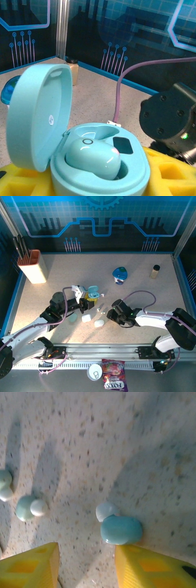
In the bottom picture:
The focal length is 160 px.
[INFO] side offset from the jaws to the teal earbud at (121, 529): Right: 0.018 m
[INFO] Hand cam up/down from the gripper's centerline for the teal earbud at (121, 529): Up
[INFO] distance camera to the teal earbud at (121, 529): 0.085 m
